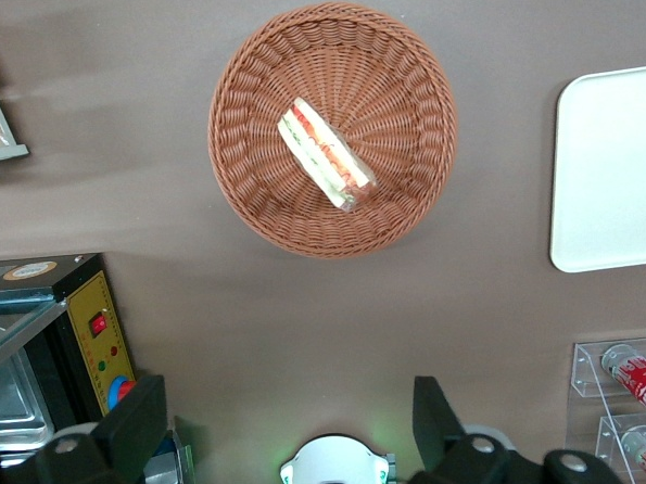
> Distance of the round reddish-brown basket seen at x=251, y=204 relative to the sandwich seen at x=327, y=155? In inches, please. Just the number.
5.2
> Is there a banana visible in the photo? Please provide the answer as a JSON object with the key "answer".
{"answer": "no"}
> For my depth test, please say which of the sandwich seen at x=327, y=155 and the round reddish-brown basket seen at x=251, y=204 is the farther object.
round reddish-brown basket
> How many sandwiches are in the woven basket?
There is one sandwich in the woven basket.
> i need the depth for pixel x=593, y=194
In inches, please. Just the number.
22.4
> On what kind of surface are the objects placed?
A plain greyish-brown surface
